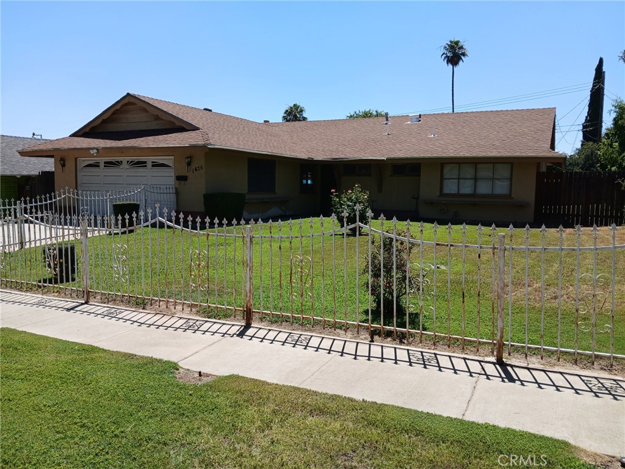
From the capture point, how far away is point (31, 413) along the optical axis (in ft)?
13.0

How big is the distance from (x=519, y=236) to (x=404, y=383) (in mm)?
10400

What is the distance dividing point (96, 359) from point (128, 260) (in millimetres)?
2495

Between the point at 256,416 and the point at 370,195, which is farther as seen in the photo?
the point at 370,195

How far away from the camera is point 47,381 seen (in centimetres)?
461

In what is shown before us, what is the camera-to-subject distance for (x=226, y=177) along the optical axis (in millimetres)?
18266

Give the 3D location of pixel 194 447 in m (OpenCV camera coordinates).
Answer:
(-0.84, 1.52, 3.49)

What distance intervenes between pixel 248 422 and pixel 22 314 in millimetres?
5036

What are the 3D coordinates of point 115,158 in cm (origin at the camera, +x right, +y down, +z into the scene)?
(-784, -302, 1941)

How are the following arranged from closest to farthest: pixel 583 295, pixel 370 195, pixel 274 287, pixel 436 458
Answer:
pixel 436 458, pixel 583 295, pixel 274 287, pixel 370 195

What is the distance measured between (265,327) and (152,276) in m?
3.68

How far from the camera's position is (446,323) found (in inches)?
258

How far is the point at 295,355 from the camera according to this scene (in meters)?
5.53

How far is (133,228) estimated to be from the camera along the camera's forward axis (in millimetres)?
7570

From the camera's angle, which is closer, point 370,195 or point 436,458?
point 436,458

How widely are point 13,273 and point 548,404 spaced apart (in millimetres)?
9780

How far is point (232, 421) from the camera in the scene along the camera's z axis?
12.8ft

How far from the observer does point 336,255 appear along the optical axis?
36.1 feet

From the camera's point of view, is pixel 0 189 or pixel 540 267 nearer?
pixel 540 267

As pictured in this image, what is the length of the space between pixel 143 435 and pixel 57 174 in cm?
2035

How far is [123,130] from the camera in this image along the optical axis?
20531mm

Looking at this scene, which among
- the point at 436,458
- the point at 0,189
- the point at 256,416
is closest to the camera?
the point at 436,458

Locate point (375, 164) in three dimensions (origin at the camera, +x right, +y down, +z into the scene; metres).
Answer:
(2.79, -3.09, 21.58)
